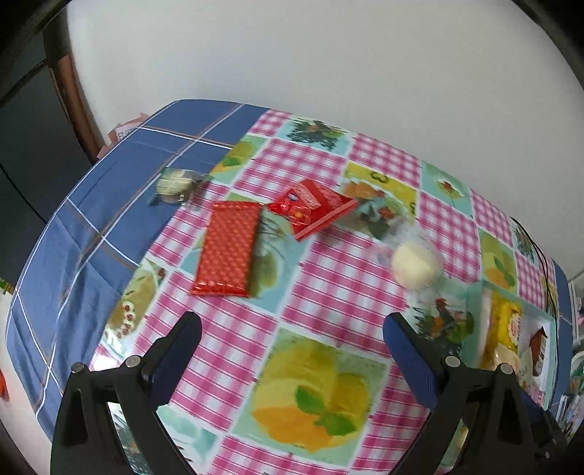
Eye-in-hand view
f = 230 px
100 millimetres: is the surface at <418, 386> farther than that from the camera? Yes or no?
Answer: no
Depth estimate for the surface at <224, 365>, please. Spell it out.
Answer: one hundred seventy-eight millimetres
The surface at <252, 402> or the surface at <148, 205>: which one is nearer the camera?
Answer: the surface at <252, 402>
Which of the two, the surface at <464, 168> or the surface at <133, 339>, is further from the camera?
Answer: the surface at <464, 168>
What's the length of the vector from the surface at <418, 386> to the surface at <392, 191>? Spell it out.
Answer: two hundred seventy-six millimetres
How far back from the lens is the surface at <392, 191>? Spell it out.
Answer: two hundred eighty-six millimetres
